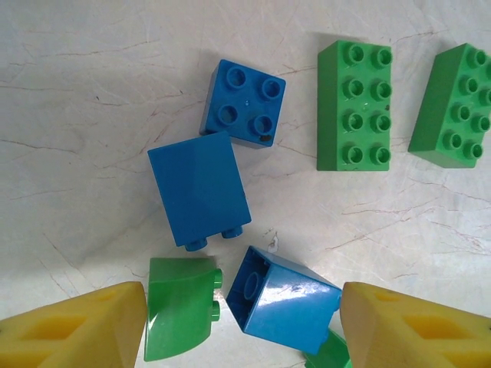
Operator: Turning the camera which way, right or left, would succeed in moving the green brick at pixel (453, 124) toward the centre of the frame?
Robot: right
Operator: Suppose the green brick at pixel (453, 124) and the blue brick at pixel (244, 100) switched positions. On which side of the green brick at pixel (453, 124) would the blue brick at pixel (244, 100) then be, right or left?
Robot: right
